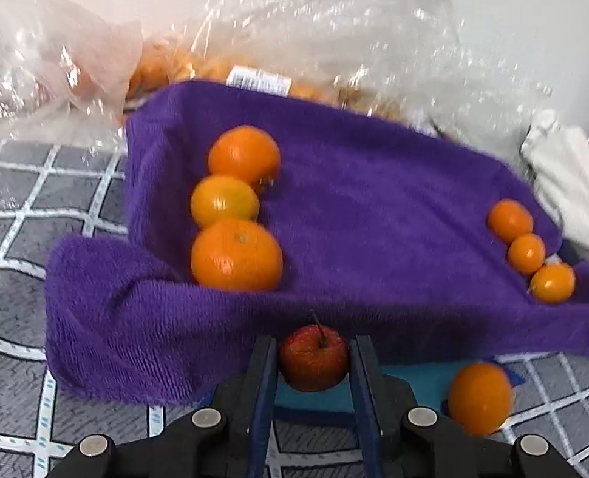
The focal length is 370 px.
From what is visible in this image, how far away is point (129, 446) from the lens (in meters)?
0.069

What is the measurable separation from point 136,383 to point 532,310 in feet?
0.651

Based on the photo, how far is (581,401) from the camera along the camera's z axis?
0.585 feet

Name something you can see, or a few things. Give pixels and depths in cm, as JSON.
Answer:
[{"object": "purple towel", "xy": [366, 207], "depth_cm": 26.0}, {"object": "small red apple", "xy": [314, 358], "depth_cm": 10.9}, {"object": "loose orange", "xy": [479, 397], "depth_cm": 14.1}]

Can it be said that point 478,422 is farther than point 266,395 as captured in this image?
Yes

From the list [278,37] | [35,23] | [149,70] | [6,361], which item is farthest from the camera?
[278,37]

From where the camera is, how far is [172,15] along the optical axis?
12.99 inches

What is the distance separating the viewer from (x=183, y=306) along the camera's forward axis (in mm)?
119

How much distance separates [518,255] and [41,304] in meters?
0.307

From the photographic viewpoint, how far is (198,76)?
315 millimetres

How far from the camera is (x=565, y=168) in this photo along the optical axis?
361 millimetres

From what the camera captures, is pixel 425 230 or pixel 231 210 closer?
pixel 231 210

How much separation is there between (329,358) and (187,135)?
0.173 metres

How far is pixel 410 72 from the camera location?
37.4cm

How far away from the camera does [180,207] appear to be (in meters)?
0.183

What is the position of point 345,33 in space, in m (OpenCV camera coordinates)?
(0.053, -0.223, 0.357)

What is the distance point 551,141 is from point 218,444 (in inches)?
20.06

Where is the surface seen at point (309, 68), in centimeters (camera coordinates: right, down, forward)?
(1.5, -17.8, 36.1)
